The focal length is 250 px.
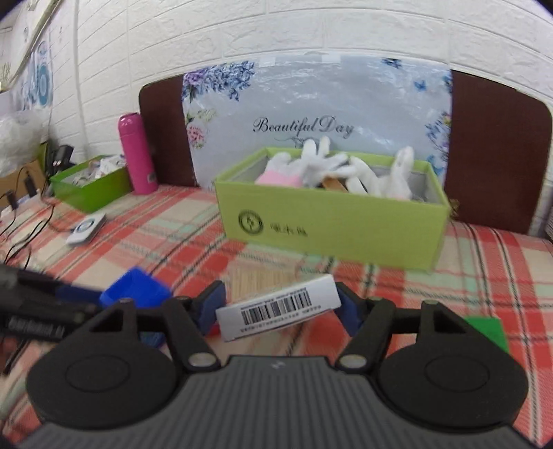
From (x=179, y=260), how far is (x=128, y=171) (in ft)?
1.222

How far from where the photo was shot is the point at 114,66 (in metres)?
0.508

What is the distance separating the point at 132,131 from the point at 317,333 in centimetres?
53.6

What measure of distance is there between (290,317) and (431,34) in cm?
43.2

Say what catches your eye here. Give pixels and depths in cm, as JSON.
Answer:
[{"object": "green open box", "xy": [332, 225], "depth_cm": 28.1}, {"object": "white barcoded carton", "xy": [280, 311], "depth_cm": 12.3}]

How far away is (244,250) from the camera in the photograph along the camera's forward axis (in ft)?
1.091

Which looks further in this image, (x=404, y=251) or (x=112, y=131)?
(x=112, y=131)

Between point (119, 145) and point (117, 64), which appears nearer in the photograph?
point (117, 64)

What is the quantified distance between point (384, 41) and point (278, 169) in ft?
0.886

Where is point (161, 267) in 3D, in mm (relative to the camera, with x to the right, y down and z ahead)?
(-152, 57, 312)

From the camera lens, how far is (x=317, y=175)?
34.5 cm

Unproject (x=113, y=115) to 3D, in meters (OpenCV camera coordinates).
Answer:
(-0.476, -0.316, 0.592)

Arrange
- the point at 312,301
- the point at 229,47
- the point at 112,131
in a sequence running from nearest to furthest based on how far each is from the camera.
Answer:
1. the point at 312,301
2. the point at 229,47
3. the point at 112,131

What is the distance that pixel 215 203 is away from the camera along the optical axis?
1.518 ft

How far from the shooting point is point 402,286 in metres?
0.254

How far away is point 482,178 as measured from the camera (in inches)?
12.22

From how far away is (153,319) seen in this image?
81 millimetres

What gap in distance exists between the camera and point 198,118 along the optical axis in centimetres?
46.2
